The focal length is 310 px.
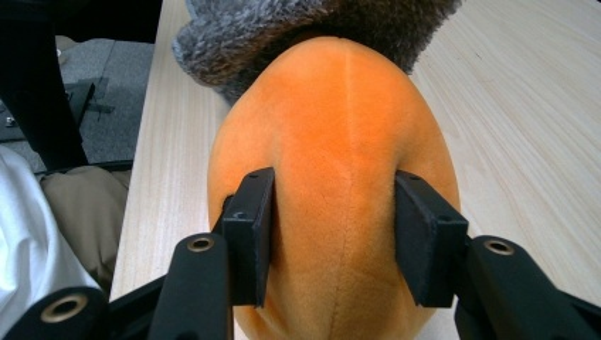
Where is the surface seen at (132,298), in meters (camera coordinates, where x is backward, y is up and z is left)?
(-0.063, -0.026, 0.034)

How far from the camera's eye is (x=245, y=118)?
0.350 ft

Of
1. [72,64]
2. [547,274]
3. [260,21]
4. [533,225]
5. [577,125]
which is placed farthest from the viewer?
[72,64]

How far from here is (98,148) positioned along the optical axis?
1100 millimetres

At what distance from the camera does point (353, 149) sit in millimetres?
85

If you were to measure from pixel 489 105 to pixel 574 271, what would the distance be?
0.16 m

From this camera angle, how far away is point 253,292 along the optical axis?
72mm

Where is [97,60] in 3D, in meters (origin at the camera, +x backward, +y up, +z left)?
(-1.412, 0.507, 0.939)

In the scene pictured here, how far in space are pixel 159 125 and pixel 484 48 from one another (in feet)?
1.16

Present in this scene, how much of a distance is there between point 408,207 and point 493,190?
184mm

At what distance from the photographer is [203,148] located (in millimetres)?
238

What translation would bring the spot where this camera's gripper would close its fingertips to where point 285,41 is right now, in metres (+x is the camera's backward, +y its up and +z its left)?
(-0.028, 0.065, 0.016)

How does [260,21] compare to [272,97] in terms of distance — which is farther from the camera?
[260,21]

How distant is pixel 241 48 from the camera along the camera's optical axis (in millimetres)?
143

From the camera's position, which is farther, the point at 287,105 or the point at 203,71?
the point at 203,71

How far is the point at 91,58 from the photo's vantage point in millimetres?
1415

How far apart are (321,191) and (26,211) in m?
0.28

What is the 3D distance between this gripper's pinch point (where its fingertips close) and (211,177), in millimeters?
43

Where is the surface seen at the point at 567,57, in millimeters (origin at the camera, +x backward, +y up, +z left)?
(-343, 126, -300)

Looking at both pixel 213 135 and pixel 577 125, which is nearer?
pixel 213 135

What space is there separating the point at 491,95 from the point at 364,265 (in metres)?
0.29

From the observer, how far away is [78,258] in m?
0.26

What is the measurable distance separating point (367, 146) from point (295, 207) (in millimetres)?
26

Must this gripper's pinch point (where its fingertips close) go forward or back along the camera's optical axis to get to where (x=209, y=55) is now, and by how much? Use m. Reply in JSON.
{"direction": "forward", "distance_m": 0.034}

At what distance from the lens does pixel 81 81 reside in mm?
1302

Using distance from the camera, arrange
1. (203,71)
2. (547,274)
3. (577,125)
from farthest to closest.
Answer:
1. (577,125)
2. (547,274)
3. (203,71)

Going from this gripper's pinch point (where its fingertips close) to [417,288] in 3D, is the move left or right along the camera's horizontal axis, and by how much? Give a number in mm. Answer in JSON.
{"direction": "right", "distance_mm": 20}
